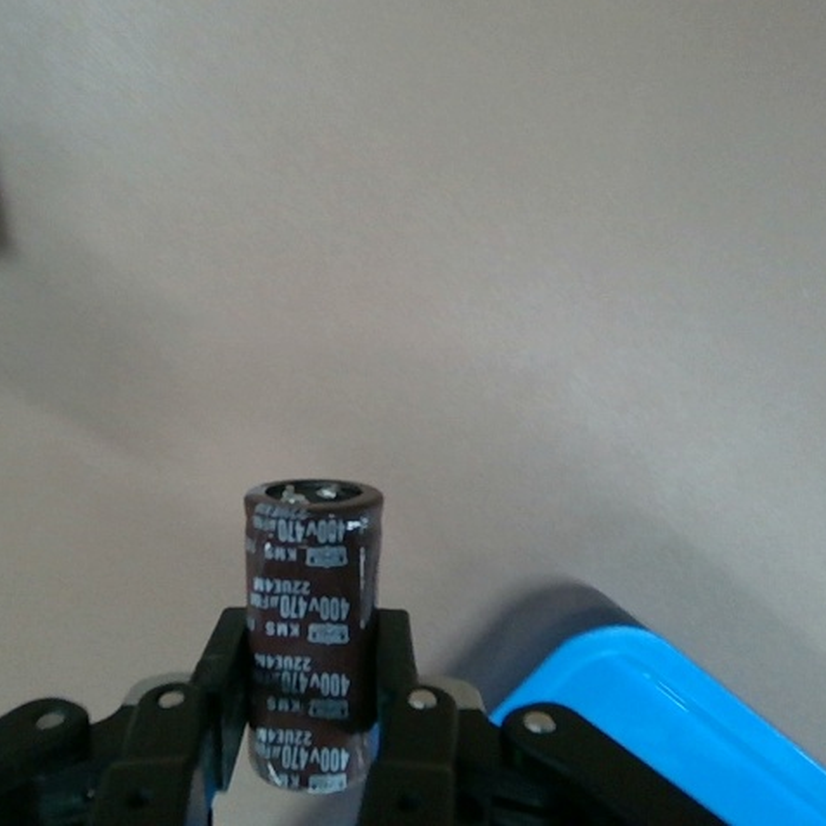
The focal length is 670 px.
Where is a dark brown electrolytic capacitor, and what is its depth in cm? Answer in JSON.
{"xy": [309, 593], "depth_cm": 13.0}
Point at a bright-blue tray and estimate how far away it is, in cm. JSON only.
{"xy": [695, 731], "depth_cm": 34.7}
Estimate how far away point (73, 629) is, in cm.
30.1
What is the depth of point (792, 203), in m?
0.279
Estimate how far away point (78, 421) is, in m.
0.276
